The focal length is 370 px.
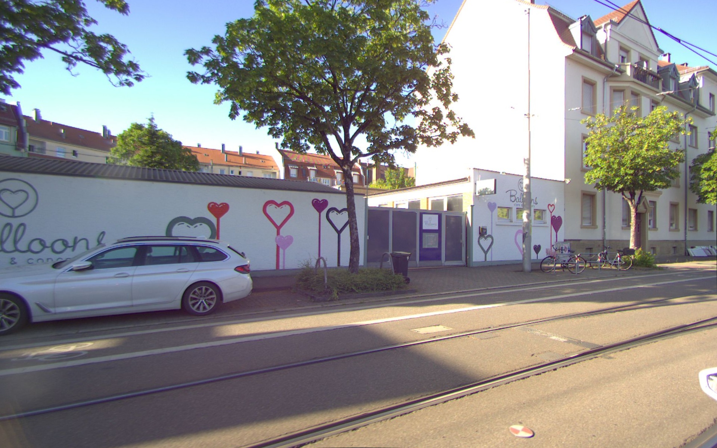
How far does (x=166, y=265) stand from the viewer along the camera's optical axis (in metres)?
7.01

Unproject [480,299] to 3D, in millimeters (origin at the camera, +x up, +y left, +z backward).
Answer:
(-1651, -2823, -8704)

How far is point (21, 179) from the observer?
865cm

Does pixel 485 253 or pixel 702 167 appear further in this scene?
pixel 702 167

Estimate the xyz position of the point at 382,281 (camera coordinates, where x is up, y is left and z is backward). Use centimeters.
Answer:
(-144, -58, -1008)

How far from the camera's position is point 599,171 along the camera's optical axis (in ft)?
57.9

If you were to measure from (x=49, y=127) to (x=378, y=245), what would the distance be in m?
61.1

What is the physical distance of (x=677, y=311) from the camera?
7.37 metres

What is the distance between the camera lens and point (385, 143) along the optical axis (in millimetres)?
11633

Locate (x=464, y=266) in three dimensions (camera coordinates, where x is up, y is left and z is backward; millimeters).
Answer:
(-1609, -4329, -15386)

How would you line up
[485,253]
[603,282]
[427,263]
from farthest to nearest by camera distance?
[485,253] → [427,263] → [603,282]

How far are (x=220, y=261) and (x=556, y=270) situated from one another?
1320 cm

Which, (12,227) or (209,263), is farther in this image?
(12,227)

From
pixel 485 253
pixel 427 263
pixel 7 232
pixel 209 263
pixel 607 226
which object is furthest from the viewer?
pixel 607 226

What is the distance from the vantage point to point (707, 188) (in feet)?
82.3

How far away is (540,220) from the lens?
62.2 feet

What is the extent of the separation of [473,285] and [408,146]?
4513 mm

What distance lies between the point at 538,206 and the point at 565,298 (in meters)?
11.5

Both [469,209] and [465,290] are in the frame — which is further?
[469,209]

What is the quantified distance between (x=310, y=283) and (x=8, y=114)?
57571 millimetres

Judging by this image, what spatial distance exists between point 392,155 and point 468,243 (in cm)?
625

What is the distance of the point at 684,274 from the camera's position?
13.8 metres

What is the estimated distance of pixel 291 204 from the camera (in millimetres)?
12079
